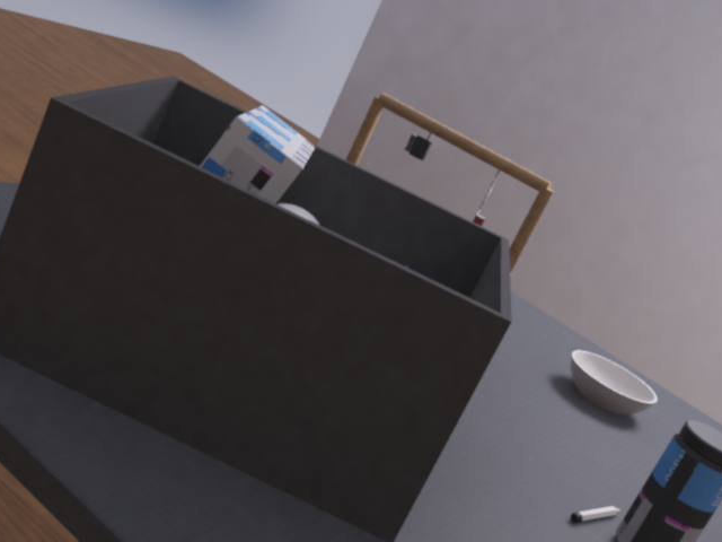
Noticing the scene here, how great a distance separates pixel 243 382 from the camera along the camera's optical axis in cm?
81.9

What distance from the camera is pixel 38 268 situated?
2.685ft

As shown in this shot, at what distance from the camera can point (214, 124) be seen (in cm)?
106.7

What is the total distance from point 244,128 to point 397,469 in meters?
0.310

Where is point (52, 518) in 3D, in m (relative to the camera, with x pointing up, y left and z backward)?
(-0.478, 0.595, -1.937)

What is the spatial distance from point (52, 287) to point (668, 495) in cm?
61.8

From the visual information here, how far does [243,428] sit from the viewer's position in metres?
0.829

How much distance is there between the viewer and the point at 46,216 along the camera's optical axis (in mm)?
806

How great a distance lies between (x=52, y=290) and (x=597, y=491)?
0.652 m

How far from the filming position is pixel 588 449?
48.75 inches

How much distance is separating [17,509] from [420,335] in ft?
4.561

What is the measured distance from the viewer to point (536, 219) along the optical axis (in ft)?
4.283

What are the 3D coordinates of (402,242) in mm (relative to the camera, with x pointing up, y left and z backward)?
(31, -44, -1070)

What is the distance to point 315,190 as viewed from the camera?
3.508 ft

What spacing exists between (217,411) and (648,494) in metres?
0.459

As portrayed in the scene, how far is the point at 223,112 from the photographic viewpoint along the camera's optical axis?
1062 mm

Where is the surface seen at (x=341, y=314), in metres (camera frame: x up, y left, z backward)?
(-0.035, 0.016, -0.793)

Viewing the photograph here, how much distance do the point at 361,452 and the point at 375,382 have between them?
0.063 metres
